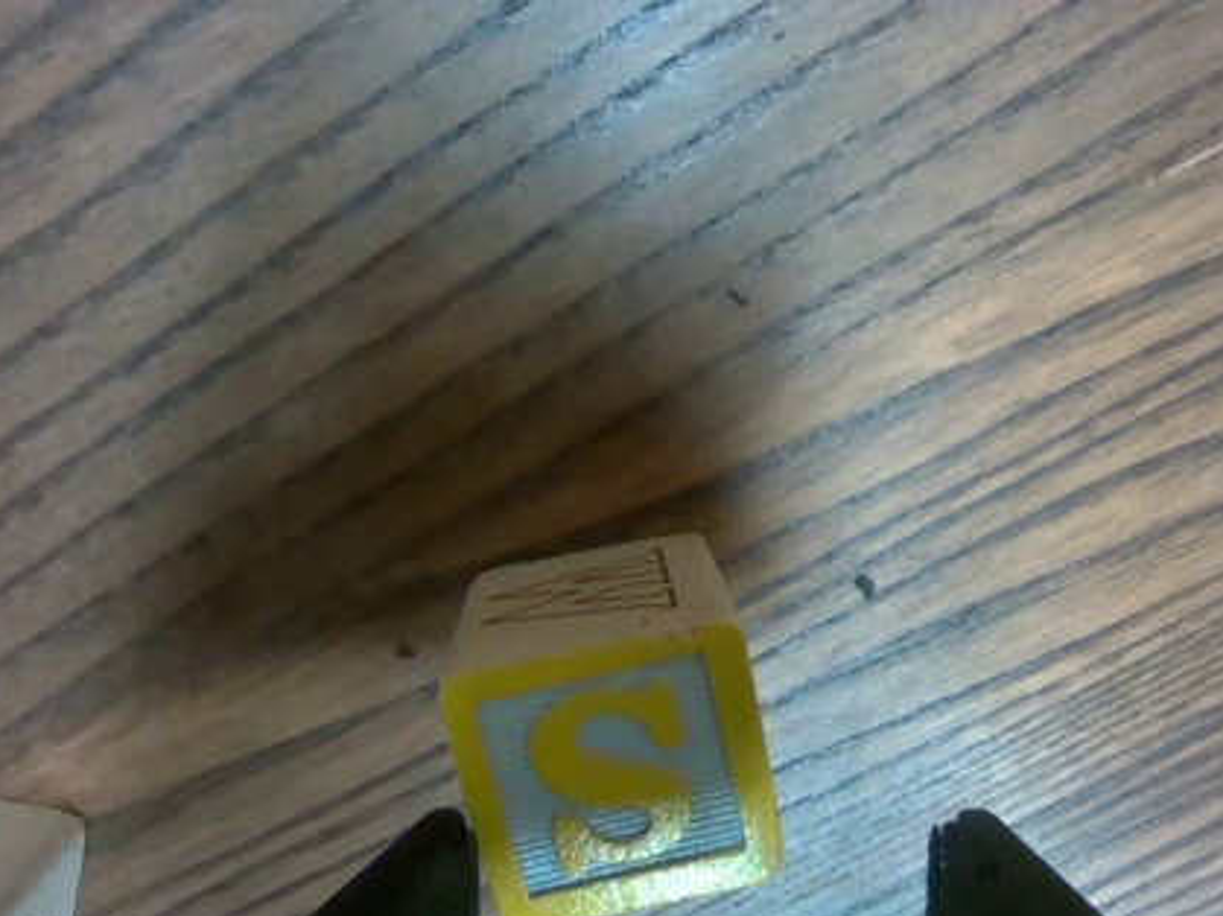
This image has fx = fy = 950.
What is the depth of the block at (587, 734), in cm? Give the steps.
Physical size ≈ 2.9 cm
Endpoints: (456, 762), (753, 700)
Size in the image = √((753 - 456)² + (762 - 700)²) = 303 px
Distance = focal length · physical size / size in the image = 950 · 2.9 / 303 = 9.1 cm
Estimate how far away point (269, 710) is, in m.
0.119
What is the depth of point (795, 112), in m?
0.107
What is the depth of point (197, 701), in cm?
11.7
